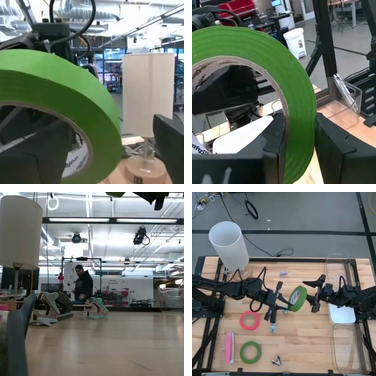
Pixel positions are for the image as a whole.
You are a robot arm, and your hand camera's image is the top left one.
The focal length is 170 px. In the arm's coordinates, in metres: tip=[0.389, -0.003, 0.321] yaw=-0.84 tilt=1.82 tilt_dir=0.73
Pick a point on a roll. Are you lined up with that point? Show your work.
Roll: at (38, 87)
Going straight down, the gripper lands at: (114, 152)
Offset right in the image ≈ -0.038 m
Offset up in the image ≈ -0.028 m (measured parallel to the ground, though from here the point appears above the landing spot)
Image right, in the arm's axes = (cos(yaw), sin(yaw)) = (cos(-0.84), sin(-0.84)) = (0.667, -0.745)
Image up, in the arm's axes = (-sin(yaw), cos(yaw)) = (0.745, 0.667)
Move = offset right · image right + offset up · image up = -0.038 · (0.667, -0.745) + (-0.028) · (0.745, 0.667) = (-0.046, 0.010) m
New position = tip + move = (0.389, -0.003) + (-0.046, 0.010) = (0.343, 0.007) m
Distance to move = √((-0.046)² + 0.010²) = 0.047 m
Lined up (within 0.02 m)? 0.047 ≥ 0.02, so no
